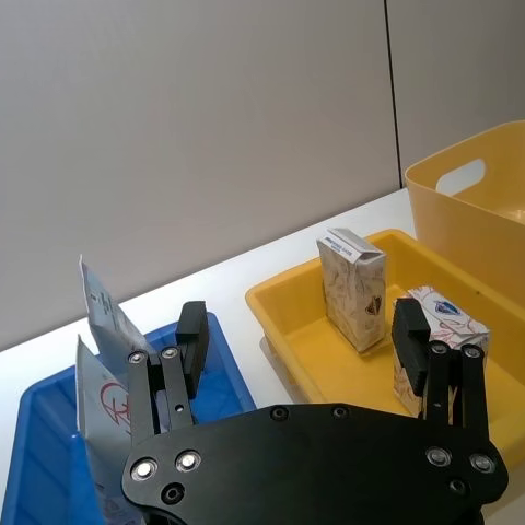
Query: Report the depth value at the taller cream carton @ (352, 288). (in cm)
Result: 38.6
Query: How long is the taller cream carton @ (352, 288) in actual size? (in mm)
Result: 117
